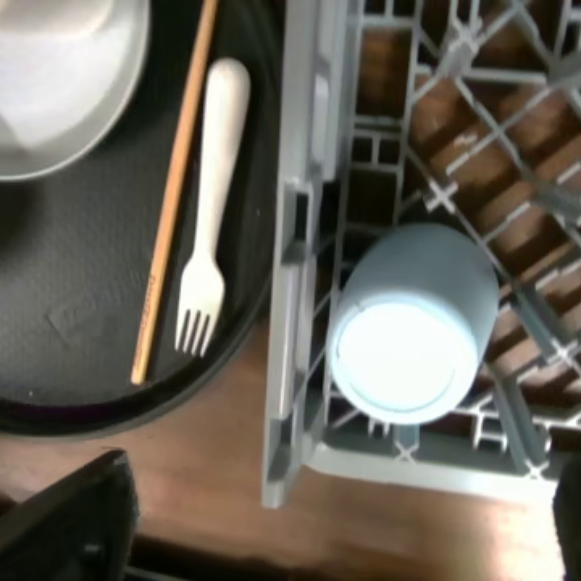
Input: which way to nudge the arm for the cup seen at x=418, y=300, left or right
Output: Right for the cup seen at x=418, y=300.
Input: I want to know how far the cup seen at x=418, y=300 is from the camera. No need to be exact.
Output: Around 19 cm.
